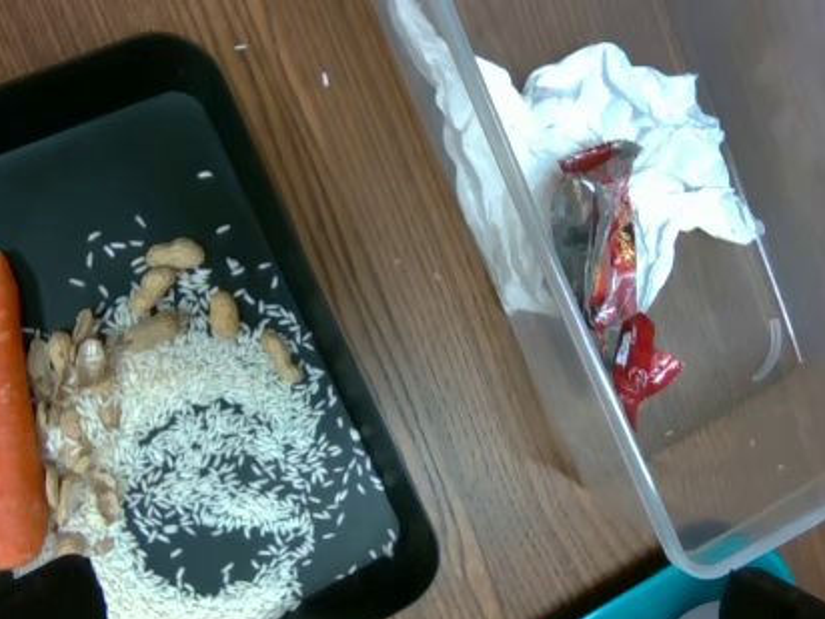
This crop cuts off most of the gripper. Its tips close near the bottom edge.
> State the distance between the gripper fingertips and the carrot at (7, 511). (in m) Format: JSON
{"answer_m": 0.244}
